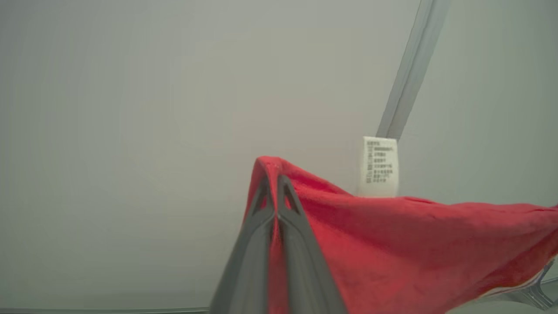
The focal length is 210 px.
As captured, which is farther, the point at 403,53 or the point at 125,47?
the point at 403,53

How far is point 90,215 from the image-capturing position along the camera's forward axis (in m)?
0.42

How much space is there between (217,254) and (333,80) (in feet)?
1.58

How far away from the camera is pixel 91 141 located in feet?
1.21

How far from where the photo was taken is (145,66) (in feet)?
1.12

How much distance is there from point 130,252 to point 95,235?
0.266ft

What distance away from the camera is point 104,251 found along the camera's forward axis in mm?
463

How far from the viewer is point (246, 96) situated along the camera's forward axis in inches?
15.44

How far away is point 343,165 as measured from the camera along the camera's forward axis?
0.47 m

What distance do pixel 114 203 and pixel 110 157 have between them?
0.10 meters

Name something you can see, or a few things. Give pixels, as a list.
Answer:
- garment (414, 244)

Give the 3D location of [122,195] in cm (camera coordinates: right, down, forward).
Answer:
(-31.9, 6.0, 42.1)

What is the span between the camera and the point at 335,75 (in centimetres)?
39.2

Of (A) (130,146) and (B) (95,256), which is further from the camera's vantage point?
(B) (95,256)

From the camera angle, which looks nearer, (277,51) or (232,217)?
(277,51)

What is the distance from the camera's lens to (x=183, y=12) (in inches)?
12.28

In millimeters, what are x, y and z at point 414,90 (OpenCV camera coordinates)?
(270, -153, 417)

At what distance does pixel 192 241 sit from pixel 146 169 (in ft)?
0.66
